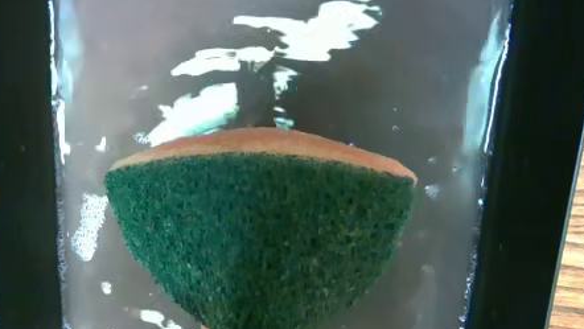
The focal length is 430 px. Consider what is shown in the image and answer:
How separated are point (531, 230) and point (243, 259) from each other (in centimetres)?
11.9

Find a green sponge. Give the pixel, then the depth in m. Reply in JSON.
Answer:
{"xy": [262, 246], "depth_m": 0.070}

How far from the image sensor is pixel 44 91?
0.517ft

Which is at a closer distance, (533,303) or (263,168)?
(263,168)

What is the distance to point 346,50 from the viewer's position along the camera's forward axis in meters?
0.167

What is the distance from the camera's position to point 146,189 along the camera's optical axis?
0.074m

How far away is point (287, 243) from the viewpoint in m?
0.071

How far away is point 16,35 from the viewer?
0.470 ft

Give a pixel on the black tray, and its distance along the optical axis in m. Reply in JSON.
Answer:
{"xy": [11, 153], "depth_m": 0.143}

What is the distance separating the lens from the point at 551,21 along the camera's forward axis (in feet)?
0.490

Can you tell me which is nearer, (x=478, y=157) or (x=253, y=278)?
(x=253, y=278)

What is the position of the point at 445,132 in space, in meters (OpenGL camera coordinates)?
(0.059, 0.012, -0.173)

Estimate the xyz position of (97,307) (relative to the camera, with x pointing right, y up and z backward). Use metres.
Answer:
(-0.085, -0.062, -0.176)

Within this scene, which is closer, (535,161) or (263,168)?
(263,168)

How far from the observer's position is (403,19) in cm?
16.6

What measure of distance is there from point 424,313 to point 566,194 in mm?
76

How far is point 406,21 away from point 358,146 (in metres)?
0.049

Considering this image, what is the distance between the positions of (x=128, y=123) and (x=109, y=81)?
0.058 ft

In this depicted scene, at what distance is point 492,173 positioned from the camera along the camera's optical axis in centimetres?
17.3
